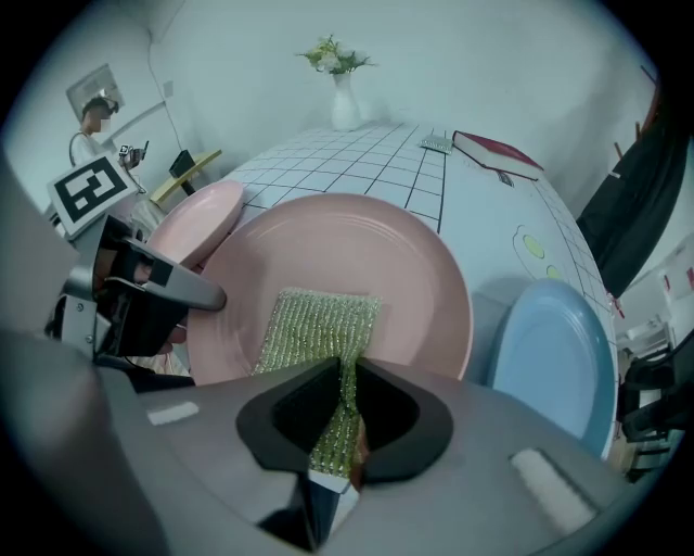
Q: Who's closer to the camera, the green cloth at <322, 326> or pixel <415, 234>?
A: The green cloth at <322, 326>
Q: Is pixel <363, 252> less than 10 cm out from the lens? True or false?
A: False
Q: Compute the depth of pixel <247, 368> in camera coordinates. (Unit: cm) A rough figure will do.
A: 12 cm
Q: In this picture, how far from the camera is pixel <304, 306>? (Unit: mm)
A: 126 mm
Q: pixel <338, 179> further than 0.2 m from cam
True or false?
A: True
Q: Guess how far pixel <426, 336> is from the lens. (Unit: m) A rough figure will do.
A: 0.12 m
